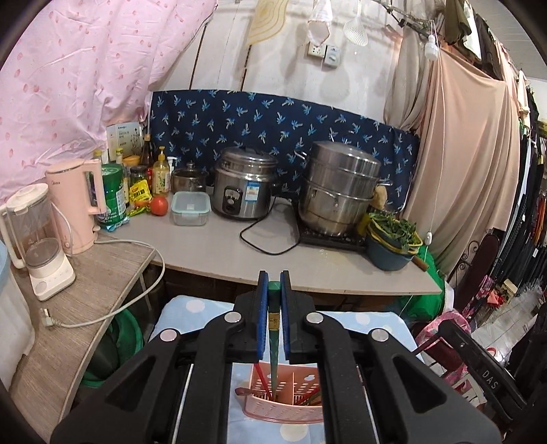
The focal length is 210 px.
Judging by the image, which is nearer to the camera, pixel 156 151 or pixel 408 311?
pixel 408 311

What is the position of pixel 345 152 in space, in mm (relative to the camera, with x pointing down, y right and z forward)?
(-229, 235, 636)

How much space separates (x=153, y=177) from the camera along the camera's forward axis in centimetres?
80.0

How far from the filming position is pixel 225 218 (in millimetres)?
825

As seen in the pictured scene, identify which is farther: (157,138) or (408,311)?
(157,138)

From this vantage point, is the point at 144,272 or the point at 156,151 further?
the point at 156,151

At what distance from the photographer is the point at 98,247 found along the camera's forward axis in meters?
0.45

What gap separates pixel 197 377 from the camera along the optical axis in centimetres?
4.6

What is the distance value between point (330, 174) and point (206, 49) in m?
0.95

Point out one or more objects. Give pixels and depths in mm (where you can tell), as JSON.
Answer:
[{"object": "green chopstick", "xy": [274, 328], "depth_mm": 114}, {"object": "pink basket", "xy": [283, 408]}]

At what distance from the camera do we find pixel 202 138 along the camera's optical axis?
952mm

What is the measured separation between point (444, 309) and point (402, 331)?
60.5 centimetres

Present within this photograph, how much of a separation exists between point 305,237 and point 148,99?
1.01 meters

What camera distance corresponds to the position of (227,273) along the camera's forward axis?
54.9 cm

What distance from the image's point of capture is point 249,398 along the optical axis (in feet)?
0.67

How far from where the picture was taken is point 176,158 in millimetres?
994

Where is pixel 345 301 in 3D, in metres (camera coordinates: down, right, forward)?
(0.331, 0.294, 0.789)

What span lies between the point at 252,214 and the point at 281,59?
819mm
